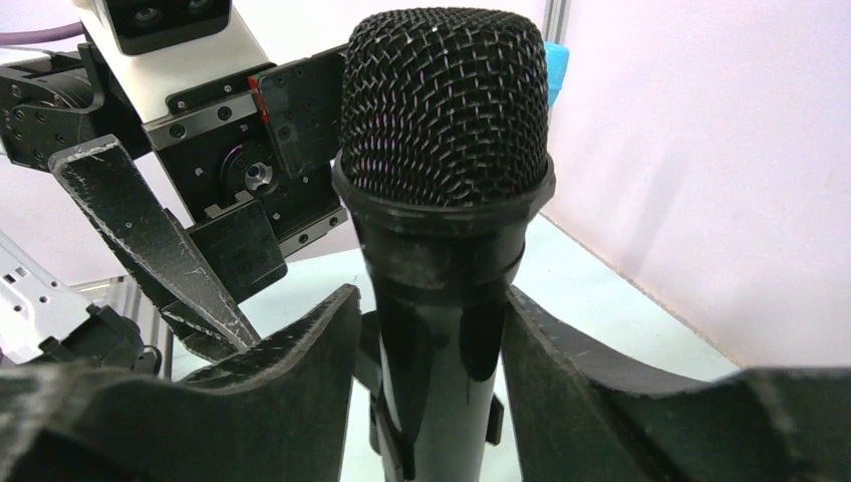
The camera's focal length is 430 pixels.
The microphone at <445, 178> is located 0.071 metres from the end effector's fingertips.
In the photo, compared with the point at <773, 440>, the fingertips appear higher.
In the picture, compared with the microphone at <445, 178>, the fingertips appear lower.
